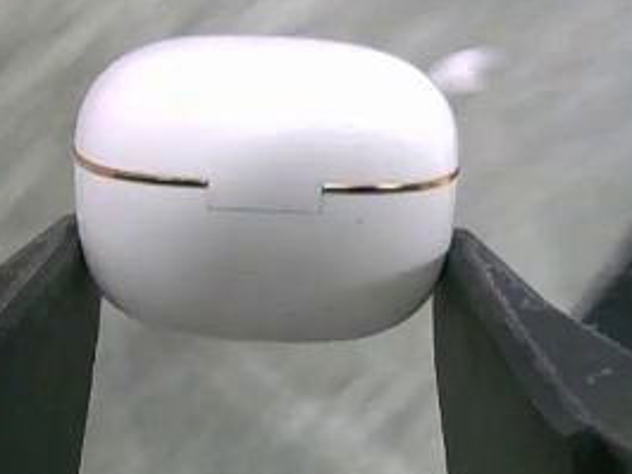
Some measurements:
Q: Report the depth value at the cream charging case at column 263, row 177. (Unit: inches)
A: 4.7 in
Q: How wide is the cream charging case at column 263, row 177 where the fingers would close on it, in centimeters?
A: 5.1 cm
